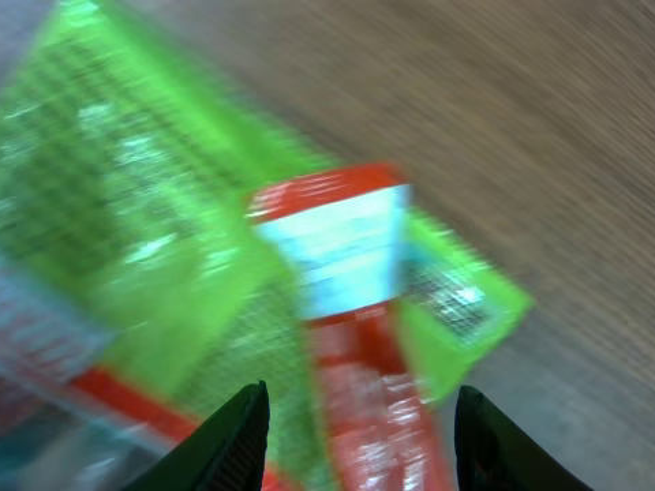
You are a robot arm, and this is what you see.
Input: Need the closer of the point at column 639, row 116 and the point at column 122, row 100 to the camera.
(A) the point at column 122, row 100 (B) the point at column 639, row 116
Output: A
Input: what is distance of the point at column 100, row 247 to the camera
(A) 429 millimeters (B) 209 millimeters (C) 102 millimeters (D) 880 millimeters
Output: C
Input: depth of the point at column 385, row 322
(A) 459 millimeters (B) 227 millimeters (C) 113 millimeters (D) 56 millimeters
Output: C
Input: the camera and the point at column 330, row 355 less than 200 millimeters apart?
(A) Yes (B) No
Output: A
